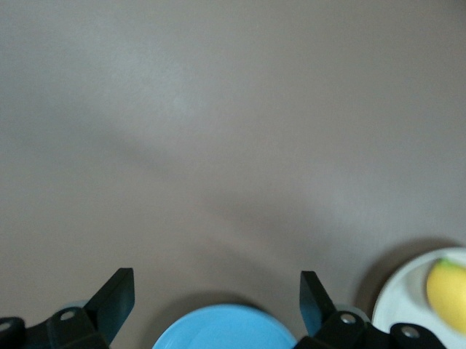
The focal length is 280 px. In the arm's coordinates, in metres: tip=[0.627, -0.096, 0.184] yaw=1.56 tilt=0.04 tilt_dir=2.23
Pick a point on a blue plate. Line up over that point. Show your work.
Blue plate: pixel (226, 326)
Spot straight below the gripper: (222, 218)
Gap right in the picture ≈ 0.003 m
Gap up in the picture ≈ -0.140 m
Picture right, in the arm's axes = (cos(yaw), sin(yaw)) = (cos(1.56), sin(1.56)) = (0.011, 1.000)
Picture up, in the arm's axes = (-sin(yaw), cos(yaw)) = (-1.000, 0.011)
Move = gap right · picture right + gap up · picture up = 0.003 · (0.011, 1.000) + (-0.140) · (-1.000, 0.011) = (0.140, 0.001) m
New position = tip + move = (0.627, -0.096) + (0.140, 0.001) = (0.767, -0.095) m
Length of the move = √(0.140² + 0.001²) = 0.140 m
Already lined up (within 0.02 m)? 0.140 ≥ 0.02, so no
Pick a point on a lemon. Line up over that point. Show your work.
Lemon: pixel (447, 275)
Spot straight below the gripper: (222, 218)
Gap right in the picture ≈ 0.256 m
Gap up in the picture ≈ -0.062 m
Picture right, in the arm's axes = (cos(yaw), sin(yaw)) = (cos(1.56), sin(1.56)) = (0.011, 1.000)
Picture up, in the arm's axes = (-sin(yaw), cos(yaw)) = (-1.000, 0.011)
Move = gap right · picture right + gap up · picture up = 0.256 · (0.011, 1.000) + (-0.062) · (-1.000, 0.011) = (0.065, 0.255) m
New position = tip + move = (0.627, -0.096) + (0.065, 0.255) = (0.692, 0.159) m
Length of the move = √(0.065² + 0.255²) = 0.263 m
Already lined up (within 0.02 m)? 0.263 ≥ 0.02, so no
